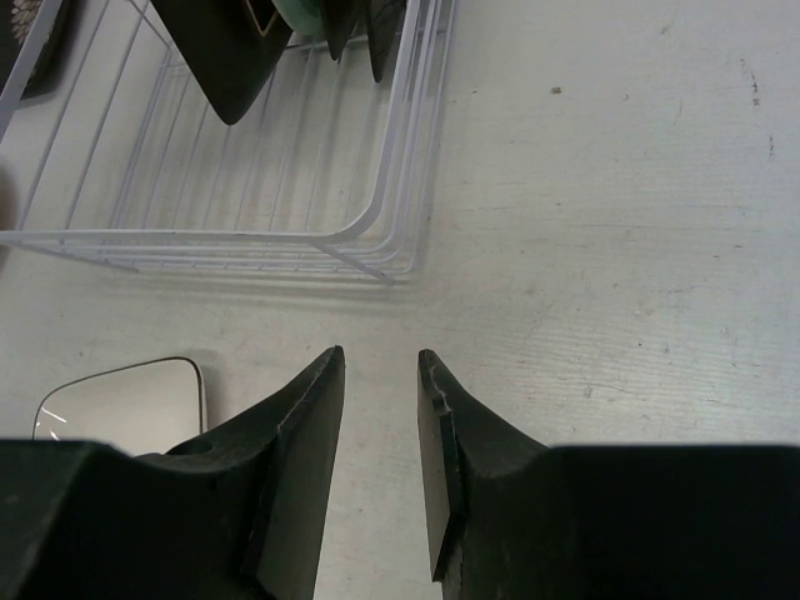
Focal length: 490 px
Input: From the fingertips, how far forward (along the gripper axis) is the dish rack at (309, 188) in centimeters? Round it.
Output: 22 cm.
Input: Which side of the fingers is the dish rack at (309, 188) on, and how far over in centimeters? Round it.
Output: 6 cm left.
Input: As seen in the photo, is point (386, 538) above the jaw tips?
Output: No.
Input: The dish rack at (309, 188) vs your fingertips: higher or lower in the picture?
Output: Higher.
